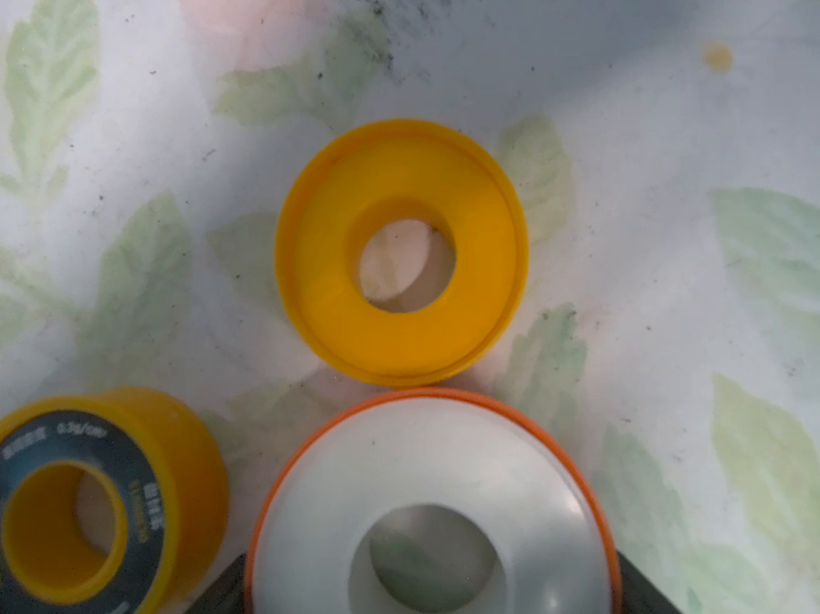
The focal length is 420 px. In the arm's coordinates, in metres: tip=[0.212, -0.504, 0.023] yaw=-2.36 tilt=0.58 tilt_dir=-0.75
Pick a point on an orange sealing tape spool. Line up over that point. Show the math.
Orange sealing tape spool: at (56, 600)
Going straight down, the gripper lands at: (427, 541)
Offset right in the image ≈ -0.081 m
Offset up in the image ≈ -0.007 m
Image right, in the arm's axes = (cos(yaw), sin(yaw)) = (cos(-2.36), sin(-2.36)) = (-0.710, -0.704)
Image up, in the arm's axes = (-sin(yaw), cos(yaw)) = (0.704, -0.710)
Move = offset right * image right + offset up * image up = -0.081 * (-0.710, -0.704) + (-0.007) * (0.704, -0.710) = (0.053, 0.062) m
Goal = tip + move = (0.212, -0.504) + (0.053, 0.062) = (0.265, -0.442) m
Distance to move = sqrt(0.053^2 + 0.062^2) = 0.082 m
Lined up already (within 0.02 m)? 0.082 >= 0.02, so no
